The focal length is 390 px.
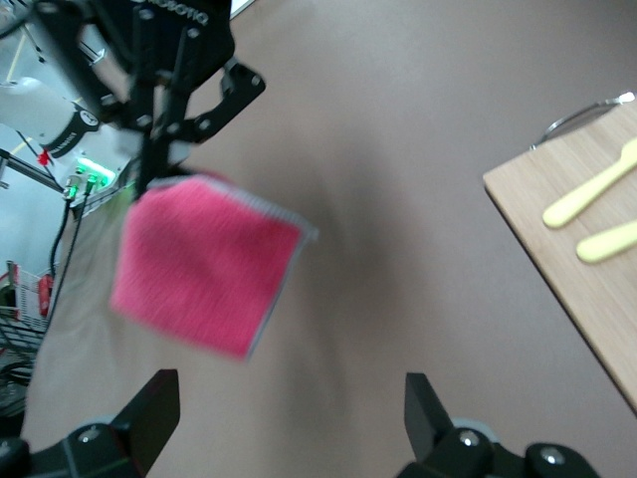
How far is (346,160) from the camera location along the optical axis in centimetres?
57.6

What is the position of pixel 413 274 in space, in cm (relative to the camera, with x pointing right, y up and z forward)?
(10.9, -4.0, 45.4)

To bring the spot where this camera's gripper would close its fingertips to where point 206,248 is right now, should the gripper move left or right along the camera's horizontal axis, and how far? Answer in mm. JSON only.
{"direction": "left", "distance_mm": 55}

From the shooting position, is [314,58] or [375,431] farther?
[314,58]

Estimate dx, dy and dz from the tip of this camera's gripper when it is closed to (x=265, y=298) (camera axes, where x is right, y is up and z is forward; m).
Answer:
(-0.022, 0.026, 0.061)

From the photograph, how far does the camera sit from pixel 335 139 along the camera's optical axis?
23.85 inches

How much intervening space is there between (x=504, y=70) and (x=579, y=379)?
390 millimetres

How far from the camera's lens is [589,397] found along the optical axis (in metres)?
0.331

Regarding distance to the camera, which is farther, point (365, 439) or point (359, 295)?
point (359, 295)

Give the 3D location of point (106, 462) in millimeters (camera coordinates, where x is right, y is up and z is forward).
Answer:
(-52, -54, 93)

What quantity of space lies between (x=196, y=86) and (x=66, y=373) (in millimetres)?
668

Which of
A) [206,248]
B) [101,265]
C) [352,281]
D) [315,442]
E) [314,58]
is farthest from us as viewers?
[101,265]

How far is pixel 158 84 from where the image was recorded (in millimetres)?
243

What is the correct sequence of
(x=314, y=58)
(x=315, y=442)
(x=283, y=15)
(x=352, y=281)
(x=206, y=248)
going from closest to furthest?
(x=206, y=248) → (x=315, y=442) → (x=352, y=281) → (x=314, y=58) → (x=283, y=15)

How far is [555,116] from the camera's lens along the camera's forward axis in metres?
0.448

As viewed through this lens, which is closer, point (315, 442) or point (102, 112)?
point (102, 112)

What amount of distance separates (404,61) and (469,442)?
0.612 meters

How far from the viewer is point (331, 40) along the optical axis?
718 millimetres

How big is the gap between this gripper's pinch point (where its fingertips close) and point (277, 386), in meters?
0.340

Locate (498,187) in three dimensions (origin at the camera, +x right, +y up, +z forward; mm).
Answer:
(201, 60, 434)

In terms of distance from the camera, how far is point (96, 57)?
263 mm

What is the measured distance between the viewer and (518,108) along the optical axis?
0.477m

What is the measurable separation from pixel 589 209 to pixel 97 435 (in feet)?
1.431

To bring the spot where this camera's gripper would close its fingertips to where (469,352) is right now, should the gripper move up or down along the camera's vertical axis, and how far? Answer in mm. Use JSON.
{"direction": "down", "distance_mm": 54}

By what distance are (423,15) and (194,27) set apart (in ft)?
1.675

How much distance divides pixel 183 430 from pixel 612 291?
52.6cm

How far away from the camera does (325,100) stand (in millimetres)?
655
